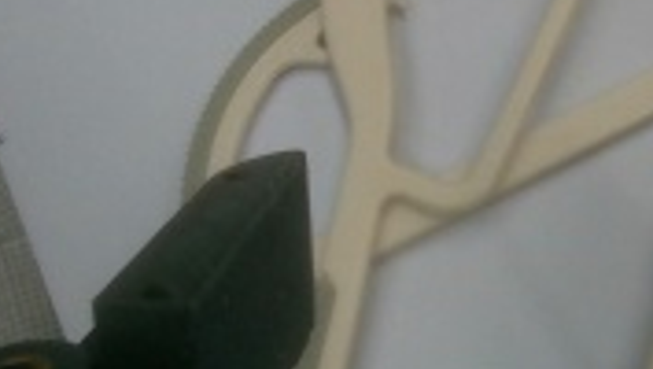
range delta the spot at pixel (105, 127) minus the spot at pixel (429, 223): 32 mm
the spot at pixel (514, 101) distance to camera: 191 mm
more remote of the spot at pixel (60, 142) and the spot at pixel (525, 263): The spot at pixel (60, 142)
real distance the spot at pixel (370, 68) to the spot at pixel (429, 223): 44 mm
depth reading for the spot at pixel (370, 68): 204 mm
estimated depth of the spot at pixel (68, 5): 235 mm
